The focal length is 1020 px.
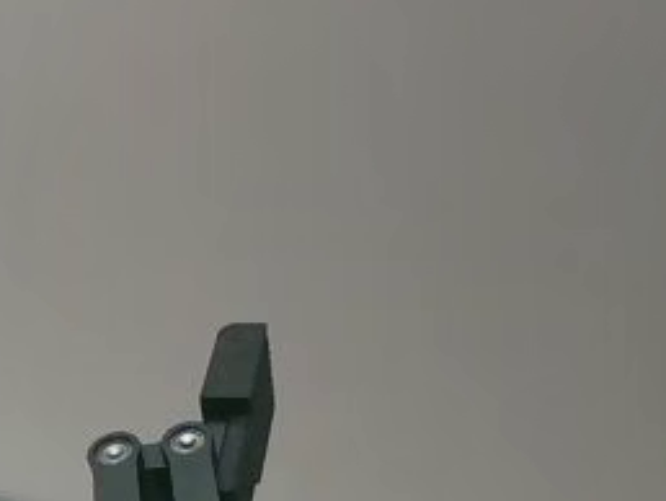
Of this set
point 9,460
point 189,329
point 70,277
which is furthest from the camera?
point 9,460

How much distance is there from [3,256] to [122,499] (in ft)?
1.281

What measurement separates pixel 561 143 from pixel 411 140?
0.056m

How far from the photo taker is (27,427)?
1.819 feet

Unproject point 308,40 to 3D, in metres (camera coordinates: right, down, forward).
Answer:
(-0.009, -0.075, 0.358)

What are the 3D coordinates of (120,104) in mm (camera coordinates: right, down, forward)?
(-89, -62, 432)

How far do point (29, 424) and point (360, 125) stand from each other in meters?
0.289

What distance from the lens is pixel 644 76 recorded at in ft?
0.934

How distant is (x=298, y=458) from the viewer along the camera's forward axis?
0.431 m

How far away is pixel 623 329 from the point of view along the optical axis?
1.038 feet

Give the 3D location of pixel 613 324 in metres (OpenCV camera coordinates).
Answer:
(0.088, 0.023, 0.318)

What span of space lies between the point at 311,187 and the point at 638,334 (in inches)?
5.19

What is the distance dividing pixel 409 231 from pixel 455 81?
5.9 centimetres

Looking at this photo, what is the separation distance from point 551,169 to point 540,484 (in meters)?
0.114

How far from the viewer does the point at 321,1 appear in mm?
349

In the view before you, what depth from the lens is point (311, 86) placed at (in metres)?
0.364

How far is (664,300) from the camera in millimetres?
304

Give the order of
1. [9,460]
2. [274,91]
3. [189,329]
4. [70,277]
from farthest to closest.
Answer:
[9,460], [70,277], [189,329], [274,91]

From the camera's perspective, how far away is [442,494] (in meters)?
0.387

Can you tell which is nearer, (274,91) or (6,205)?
(274,91)

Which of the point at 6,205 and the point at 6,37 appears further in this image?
the point at 6,205

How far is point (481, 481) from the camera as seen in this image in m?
0.373

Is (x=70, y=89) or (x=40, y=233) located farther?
(x=40, y=233)
